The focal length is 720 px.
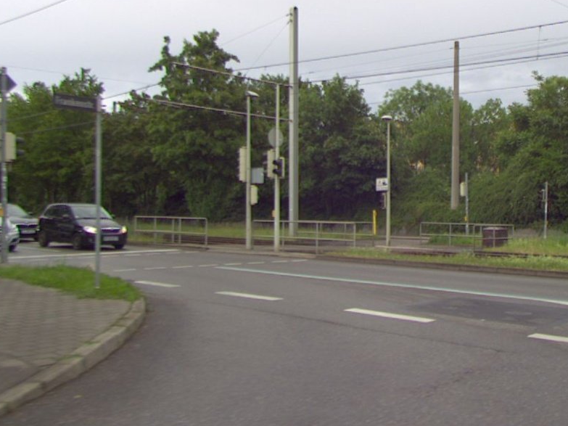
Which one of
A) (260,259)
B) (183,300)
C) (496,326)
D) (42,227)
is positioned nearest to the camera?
(496,326)

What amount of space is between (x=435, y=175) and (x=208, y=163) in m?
16.7

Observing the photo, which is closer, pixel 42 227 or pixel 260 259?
pixel 260 259

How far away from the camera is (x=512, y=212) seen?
42.7 metres

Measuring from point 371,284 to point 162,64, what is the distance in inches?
1327

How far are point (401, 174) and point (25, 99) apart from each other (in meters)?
28.3

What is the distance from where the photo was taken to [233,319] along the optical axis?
9474mm

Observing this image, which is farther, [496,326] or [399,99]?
[399,99]

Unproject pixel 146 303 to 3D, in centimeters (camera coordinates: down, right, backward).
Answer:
(118, -183, -1004)

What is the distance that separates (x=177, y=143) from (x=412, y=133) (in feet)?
102

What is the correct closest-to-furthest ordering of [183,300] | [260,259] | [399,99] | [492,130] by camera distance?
[183,300] → [260,259] → [492,130] → [399,99]

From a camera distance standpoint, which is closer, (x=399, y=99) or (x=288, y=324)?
(x=288, y=324)

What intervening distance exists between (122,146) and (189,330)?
38263 millimetres

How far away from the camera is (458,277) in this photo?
14.5 meters

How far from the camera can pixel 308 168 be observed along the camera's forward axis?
5344 centimetres

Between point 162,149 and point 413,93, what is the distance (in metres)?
29.8

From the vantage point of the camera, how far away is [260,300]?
36.7ft

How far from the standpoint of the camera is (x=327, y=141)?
50556 millimetres

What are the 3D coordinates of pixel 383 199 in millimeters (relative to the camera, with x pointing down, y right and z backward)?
(-919, 7285, -51999)

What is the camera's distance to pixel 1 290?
1107 cm

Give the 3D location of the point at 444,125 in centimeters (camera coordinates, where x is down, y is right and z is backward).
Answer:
(-658, 1256, -5526)

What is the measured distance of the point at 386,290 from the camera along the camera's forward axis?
12.4 metres

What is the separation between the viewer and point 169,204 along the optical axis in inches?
2617
